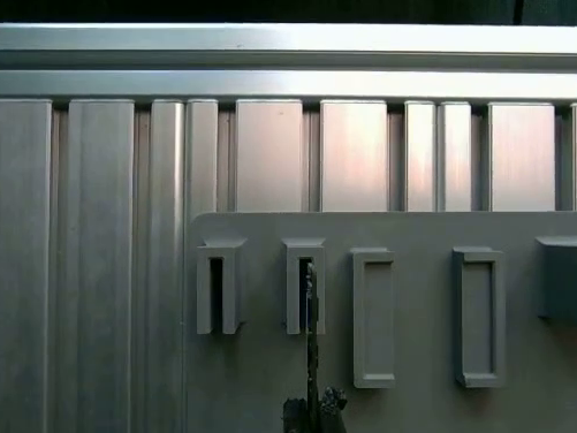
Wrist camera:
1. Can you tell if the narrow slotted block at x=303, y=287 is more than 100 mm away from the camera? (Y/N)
Y
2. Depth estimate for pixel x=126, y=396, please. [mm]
Its depth is about 208 mm.
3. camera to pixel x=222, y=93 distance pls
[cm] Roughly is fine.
Looks like 21 cm.
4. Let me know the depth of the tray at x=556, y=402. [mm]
Estimated at 207 mm.
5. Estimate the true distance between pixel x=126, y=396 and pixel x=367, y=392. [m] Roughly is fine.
0.11 m
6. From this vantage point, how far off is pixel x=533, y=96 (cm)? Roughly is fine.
Close to 22 cm.
